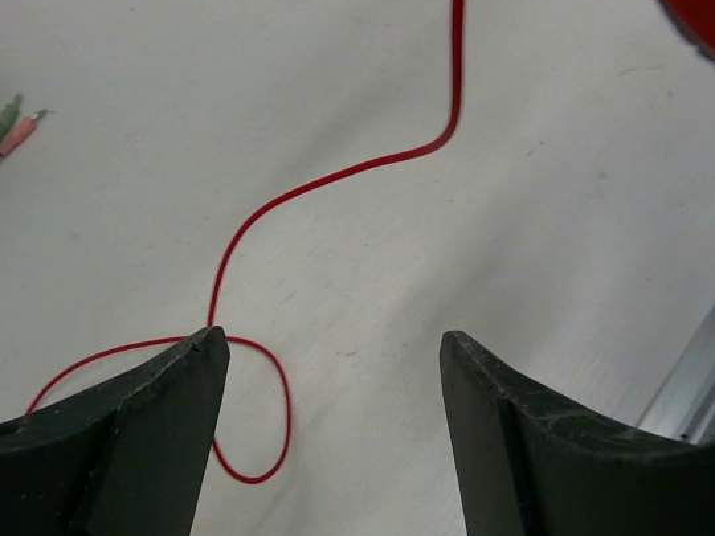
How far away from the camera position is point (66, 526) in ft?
0.225

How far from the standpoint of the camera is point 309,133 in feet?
1.258

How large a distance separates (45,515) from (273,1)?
450mm

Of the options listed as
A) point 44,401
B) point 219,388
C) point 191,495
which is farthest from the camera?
point 44,401

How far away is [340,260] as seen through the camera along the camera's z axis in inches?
13.53

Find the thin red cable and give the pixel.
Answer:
[334,179]

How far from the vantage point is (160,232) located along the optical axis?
350 mm

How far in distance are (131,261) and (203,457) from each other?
0.245 m

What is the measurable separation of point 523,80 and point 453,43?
0.064m

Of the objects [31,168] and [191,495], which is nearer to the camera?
[191,495]

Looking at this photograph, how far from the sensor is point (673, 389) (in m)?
0.313

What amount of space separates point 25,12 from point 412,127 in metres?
0.335

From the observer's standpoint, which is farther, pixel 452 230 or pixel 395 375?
pixel 452 230

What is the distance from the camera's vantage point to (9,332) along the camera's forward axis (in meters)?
0.320

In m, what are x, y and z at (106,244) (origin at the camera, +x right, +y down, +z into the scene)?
(-0.168, -0.016, 0.346)

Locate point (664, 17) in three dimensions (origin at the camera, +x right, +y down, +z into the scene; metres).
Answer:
(0.253, -0.206, 0.434)

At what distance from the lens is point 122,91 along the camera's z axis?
1.302 feet

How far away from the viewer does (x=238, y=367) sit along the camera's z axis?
1.033 ft
